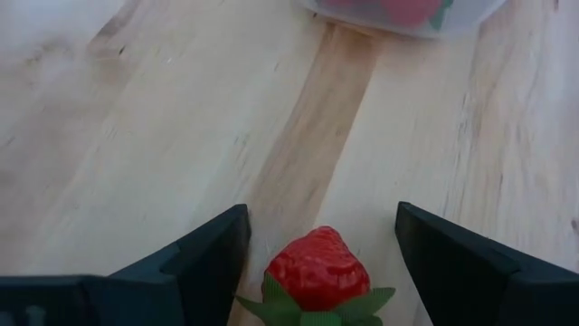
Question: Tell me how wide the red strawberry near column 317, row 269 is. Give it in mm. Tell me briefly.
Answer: To fit around the red strawberry near column 317, row 269, the fingers should spread 19 millimeters.

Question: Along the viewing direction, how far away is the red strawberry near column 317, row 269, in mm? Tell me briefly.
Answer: The red strawberry near column 317, row 269 appears at a camera distance of 73 millimeters.

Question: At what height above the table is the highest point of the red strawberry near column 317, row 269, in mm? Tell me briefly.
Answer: The top of the red strawberry near column 317, row 269 is 29 millimeters above the table.

